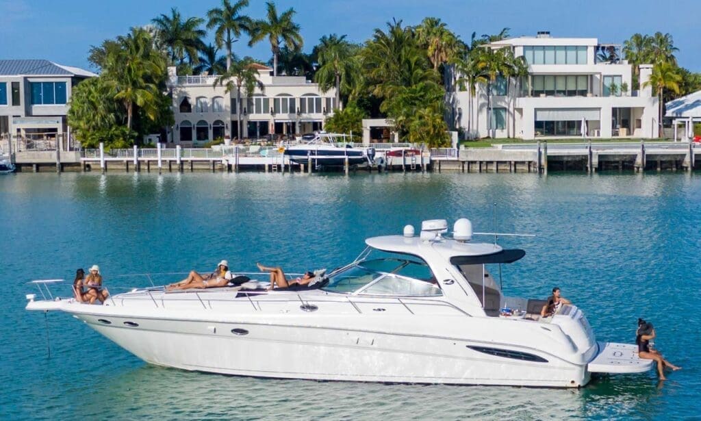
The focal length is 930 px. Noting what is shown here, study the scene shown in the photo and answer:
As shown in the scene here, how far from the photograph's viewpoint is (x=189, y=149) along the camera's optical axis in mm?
74938

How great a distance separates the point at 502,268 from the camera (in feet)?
93.6

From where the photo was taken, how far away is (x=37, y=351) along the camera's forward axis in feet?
67.0

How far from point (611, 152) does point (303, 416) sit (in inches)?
2317

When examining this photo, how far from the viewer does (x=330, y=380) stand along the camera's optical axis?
17141mm

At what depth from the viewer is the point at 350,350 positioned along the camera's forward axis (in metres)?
16.8

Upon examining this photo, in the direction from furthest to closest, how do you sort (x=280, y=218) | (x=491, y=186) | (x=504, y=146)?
(x=504, y=146), (x=491, y=186), (x=280, y=218)

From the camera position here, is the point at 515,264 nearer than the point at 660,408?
No

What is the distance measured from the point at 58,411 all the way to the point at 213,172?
57060mm

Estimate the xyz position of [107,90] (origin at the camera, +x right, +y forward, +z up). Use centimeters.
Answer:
(-2025, 7744, 1000)

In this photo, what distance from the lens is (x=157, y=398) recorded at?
17.3 meters

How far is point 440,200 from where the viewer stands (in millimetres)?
50812

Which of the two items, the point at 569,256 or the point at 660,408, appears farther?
the point at 569,256

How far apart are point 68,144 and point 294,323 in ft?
221

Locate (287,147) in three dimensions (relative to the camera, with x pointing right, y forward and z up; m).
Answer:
(-5.01, 73.44, 4.98)

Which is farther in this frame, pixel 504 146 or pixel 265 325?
pixel 504 146

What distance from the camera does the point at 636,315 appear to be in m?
23.2

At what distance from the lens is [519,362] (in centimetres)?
1648

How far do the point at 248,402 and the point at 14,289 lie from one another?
12.8 meters

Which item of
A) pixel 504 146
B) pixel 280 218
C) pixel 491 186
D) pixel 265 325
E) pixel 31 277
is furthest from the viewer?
pixel 504 146

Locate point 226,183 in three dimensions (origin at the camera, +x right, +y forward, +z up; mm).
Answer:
(-8577, 64062, 1843)

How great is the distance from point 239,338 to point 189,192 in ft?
136

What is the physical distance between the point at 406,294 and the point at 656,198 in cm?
3801
